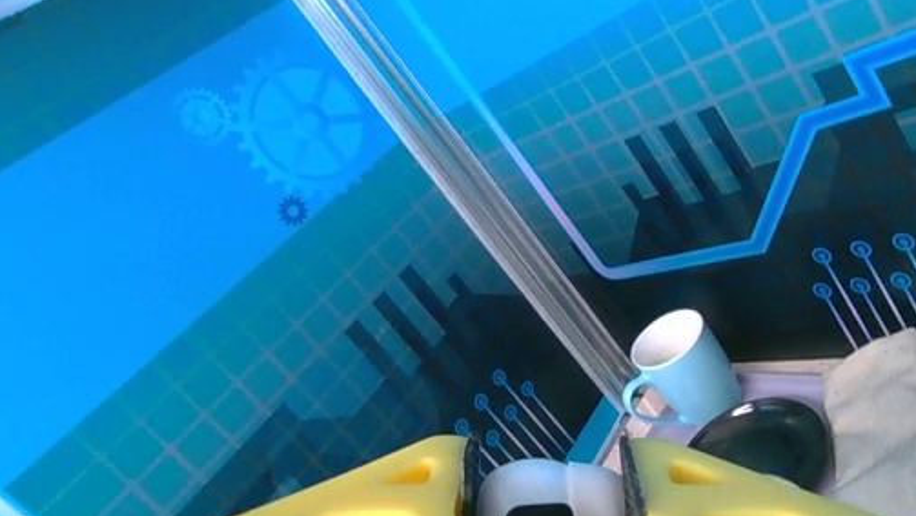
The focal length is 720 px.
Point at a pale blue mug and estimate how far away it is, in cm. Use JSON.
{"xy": [680, 360], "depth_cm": 68.5}
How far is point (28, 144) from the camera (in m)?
0.584
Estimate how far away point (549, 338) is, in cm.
89.0
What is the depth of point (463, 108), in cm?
79.4
